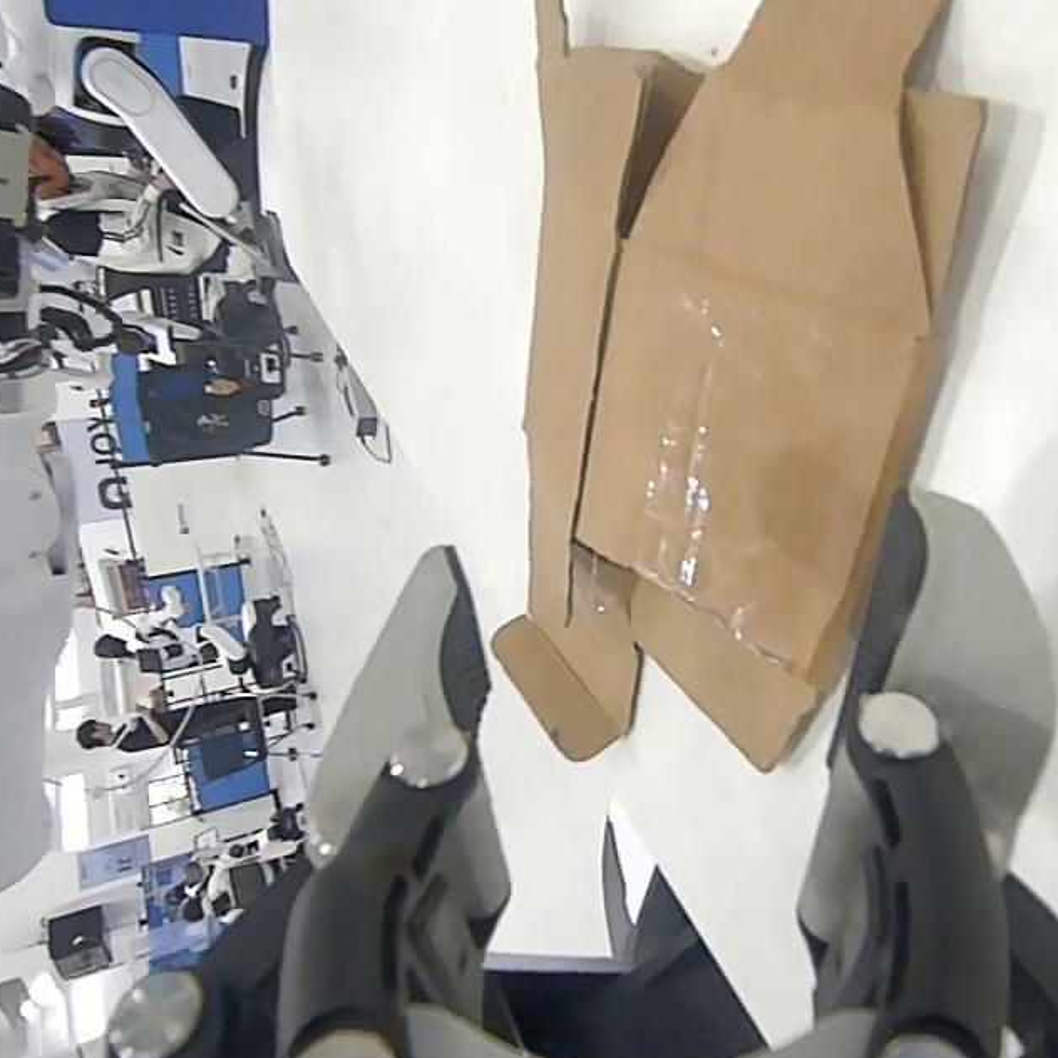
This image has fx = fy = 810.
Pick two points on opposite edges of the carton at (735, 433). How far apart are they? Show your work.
True size ≈ 16.4 cm
Opposite edges: (718, 726), (760, 6)
Apparent size = sqrt((760 - 718)^2 + (726 - 6)^2) = 721 px
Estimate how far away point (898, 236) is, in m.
0.14
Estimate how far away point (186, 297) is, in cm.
391.6
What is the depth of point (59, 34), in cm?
174.2
